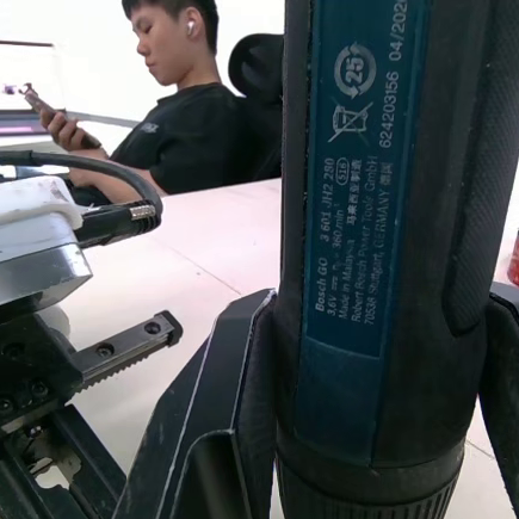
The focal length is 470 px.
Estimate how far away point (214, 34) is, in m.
0.98
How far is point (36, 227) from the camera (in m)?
0.10
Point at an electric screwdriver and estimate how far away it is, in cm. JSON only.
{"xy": [406, 96], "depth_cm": 5.7}
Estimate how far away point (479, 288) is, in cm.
6.9
